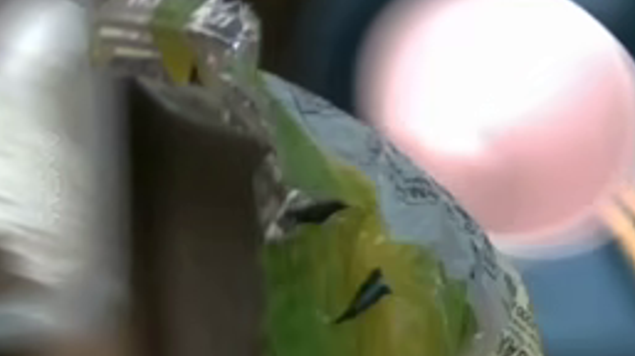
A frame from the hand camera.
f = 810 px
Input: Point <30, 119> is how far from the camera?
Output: Close to 241 millimeters.
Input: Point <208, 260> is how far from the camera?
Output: Close to 280 millimeters.
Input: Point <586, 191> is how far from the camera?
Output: Close to 211 millimeters.
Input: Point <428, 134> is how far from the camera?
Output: Close to 215 millimeters.
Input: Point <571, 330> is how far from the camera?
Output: Close to 280 millimeters.
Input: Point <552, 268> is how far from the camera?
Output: Close to 287 millimeters.
